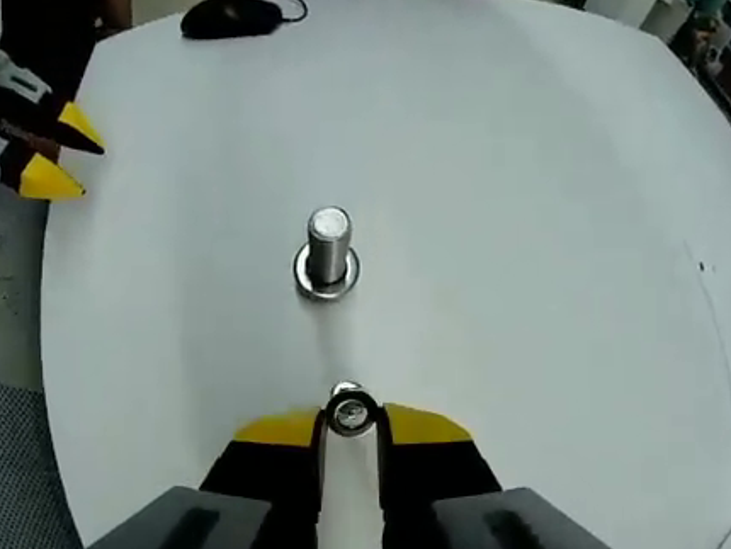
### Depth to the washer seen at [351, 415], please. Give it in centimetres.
12.7 centimetres

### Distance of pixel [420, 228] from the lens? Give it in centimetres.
23.5 centimetres

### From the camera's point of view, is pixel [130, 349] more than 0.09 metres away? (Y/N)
Y

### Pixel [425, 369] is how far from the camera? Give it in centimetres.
20.2 centimetres

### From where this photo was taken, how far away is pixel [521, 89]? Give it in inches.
12.3 inches

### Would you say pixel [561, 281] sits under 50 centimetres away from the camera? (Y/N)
Y

